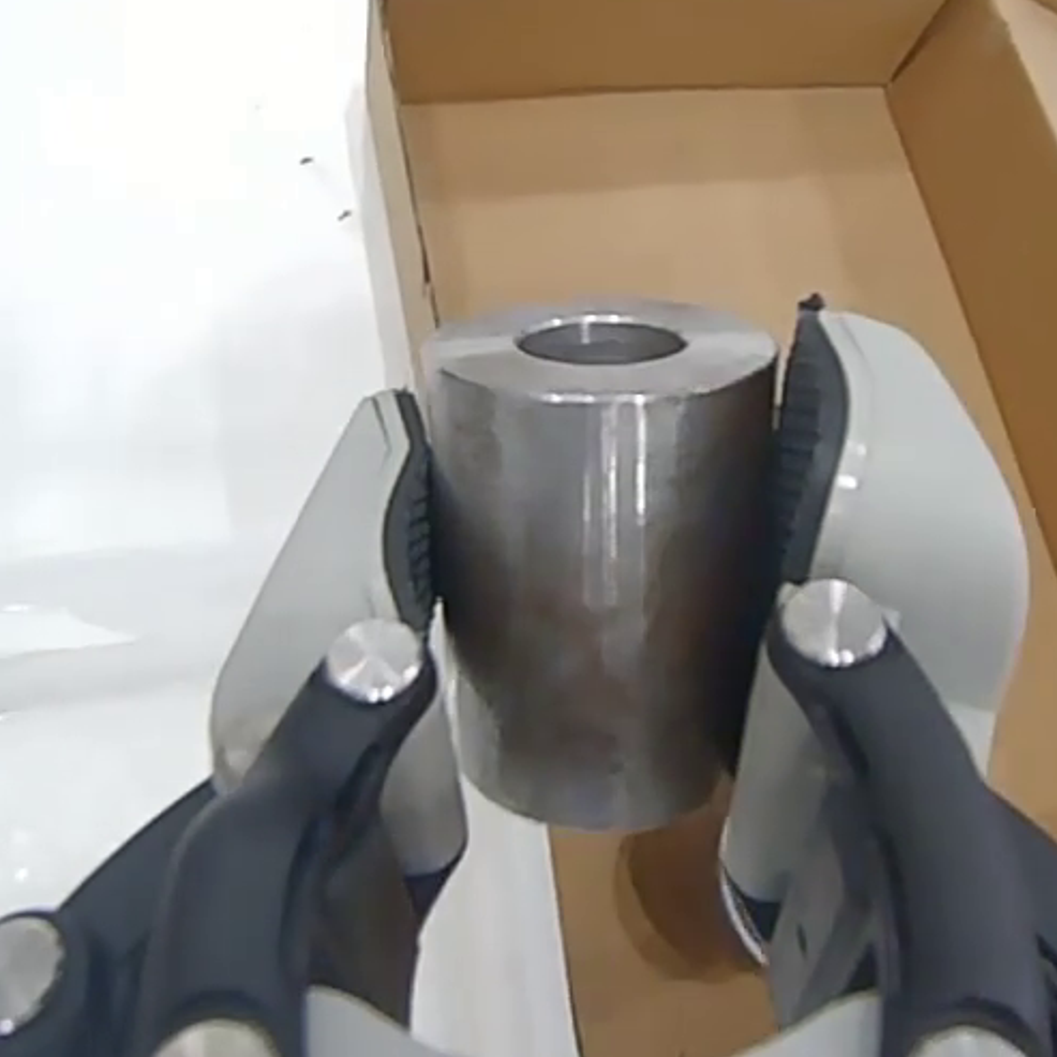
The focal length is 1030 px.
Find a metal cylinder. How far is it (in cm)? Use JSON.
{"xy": [603, 442], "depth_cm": 10.1}
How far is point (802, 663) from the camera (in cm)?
8.6
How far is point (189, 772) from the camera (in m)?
0.262
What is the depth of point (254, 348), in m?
0.307
